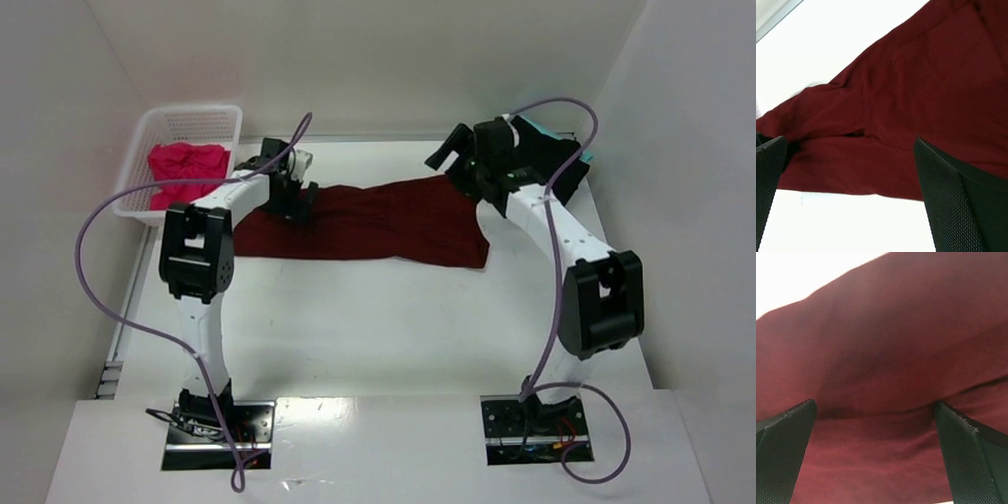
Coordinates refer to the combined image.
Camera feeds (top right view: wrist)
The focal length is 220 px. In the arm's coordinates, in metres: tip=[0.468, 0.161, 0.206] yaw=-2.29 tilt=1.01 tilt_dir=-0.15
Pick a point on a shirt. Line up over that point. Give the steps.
Shirt: at (926, 93)
Where the gripper would land: (942, 121)
Error right in the image ≈ -0.022 m
Error up in the image ≈ 0.035 m
Image right, in the arm's axes = (cos(yaw), sin(yaw)) = (cos(-2.29), sin(-2.29)) = (-0.659, -0.752)
Image up, in the arm's axes = (-sin(yaw), cos(yaw)) = (0.752, -0.659)
Move = error right · image right + error up · image up = -0.022 · (-0.659, -0.752) + 0.035 · (0.752, -0.659) = (0.041, -0.007) m
Target = tip + move = (0.468, 0.161) + (0.041, -0.007) = (0.509, 0.154) m
Distance to move = √(0.041² + (-0.007)²) = 0.042 m
Lined up before moving (within 0.02 m)? 0.042 ≥ 0.02, so no
